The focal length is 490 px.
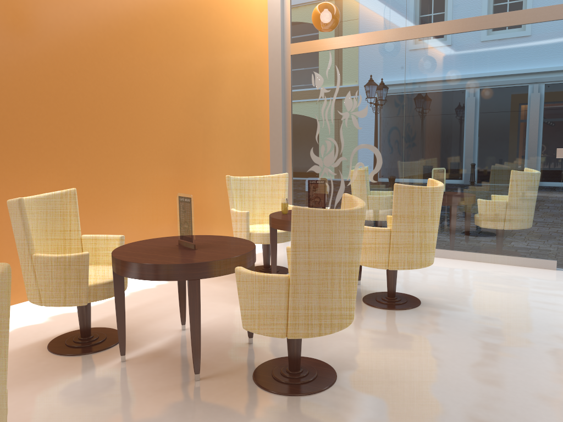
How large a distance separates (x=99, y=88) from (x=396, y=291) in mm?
3202

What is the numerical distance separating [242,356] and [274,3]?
491 centimetres

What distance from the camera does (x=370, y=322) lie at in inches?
141

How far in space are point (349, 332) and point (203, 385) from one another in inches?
46.3

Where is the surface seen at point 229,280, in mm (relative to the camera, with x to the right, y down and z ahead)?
(-511, 684, 4796)

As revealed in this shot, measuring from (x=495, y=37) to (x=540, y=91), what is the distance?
73 cm

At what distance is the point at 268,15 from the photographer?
643 cm

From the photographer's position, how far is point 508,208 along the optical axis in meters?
5.21

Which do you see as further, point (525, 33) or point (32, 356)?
point (525, 33)

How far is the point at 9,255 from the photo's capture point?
3.74m

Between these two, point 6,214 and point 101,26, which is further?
point 101,26

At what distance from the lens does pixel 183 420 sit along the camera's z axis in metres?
2.33

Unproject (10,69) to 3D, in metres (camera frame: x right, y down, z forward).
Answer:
(-2.04, -1.06, 3.67)

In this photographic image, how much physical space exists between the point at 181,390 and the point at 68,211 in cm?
163

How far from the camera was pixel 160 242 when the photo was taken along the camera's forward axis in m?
3.20

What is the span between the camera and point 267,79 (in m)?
6.51

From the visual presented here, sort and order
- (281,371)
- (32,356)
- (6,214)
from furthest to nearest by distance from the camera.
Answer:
(6,214)
(32,356)
(281,371)

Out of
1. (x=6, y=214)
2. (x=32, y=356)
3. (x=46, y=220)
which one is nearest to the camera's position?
(x=32, y=356)

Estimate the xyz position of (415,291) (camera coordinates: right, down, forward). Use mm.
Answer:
(1196, 720, 4356)

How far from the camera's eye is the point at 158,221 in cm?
502

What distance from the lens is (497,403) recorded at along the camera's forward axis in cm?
244

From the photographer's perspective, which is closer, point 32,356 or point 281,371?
point 281,371

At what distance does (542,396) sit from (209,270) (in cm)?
185
